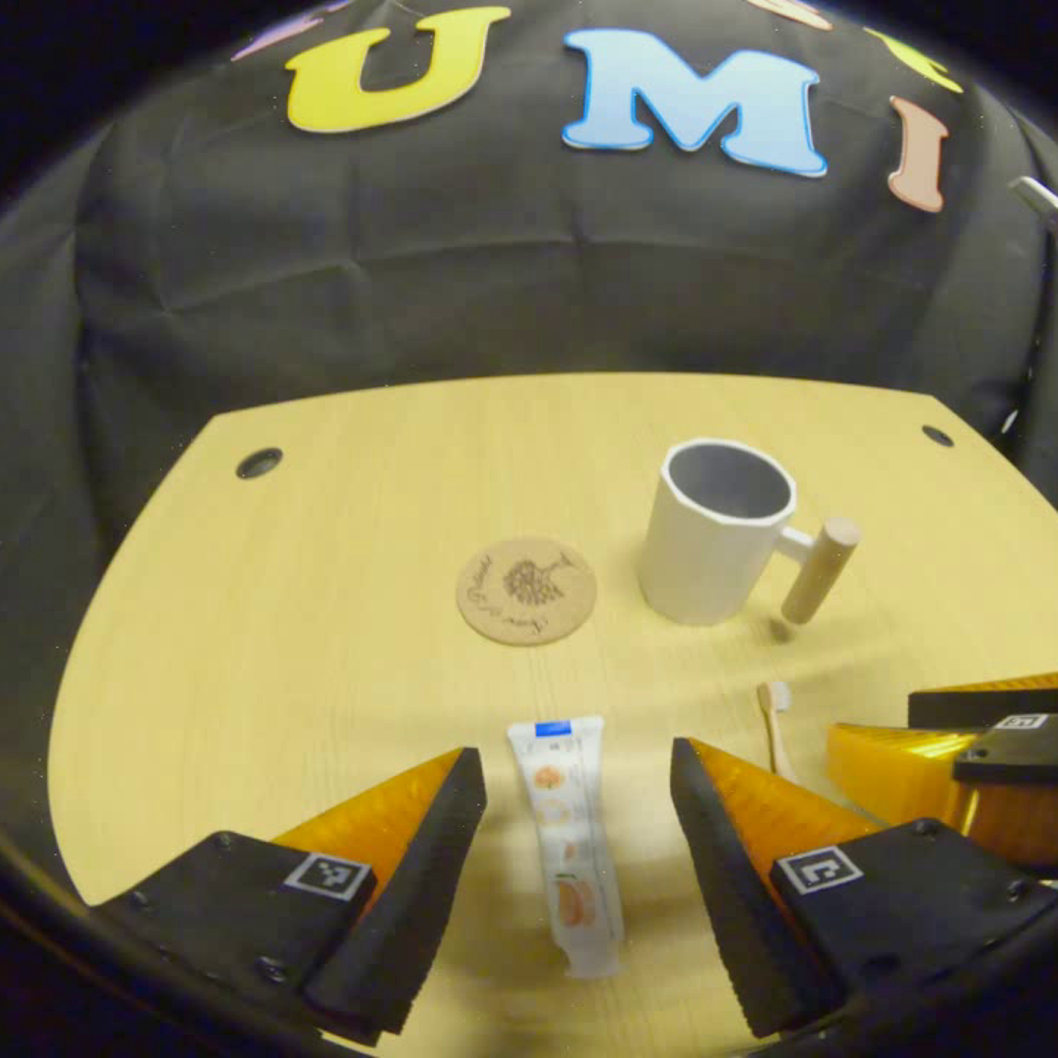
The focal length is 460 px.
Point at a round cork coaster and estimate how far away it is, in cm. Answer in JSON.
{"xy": [526, 591], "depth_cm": 29.0}
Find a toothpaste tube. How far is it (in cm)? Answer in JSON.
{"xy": [567, 845], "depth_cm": 16.9}
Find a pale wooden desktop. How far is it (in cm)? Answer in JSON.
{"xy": [281, 661], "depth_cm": 24.8}
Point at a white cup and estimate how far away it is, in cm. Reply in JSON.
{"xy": [714, 537], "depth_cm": 21.9}
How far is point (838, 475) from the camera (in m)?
0.409
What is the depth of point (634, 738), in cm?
22.2
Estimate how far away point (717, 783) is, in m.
0.112
